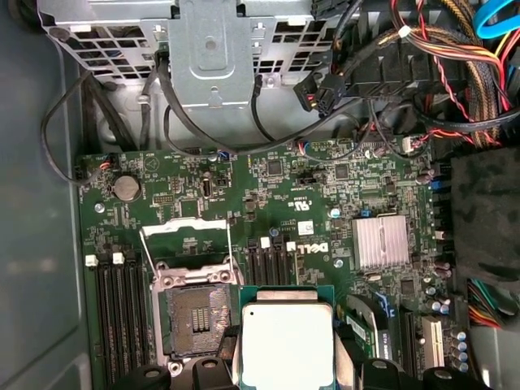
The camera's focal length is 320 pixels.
As the image shows it, is the finned heatsink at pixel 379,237 left or right of the green motherboard at pixel 289,202? Right
Does the finned heatsink have a width below 2.9 cm? Answer yes or no. No
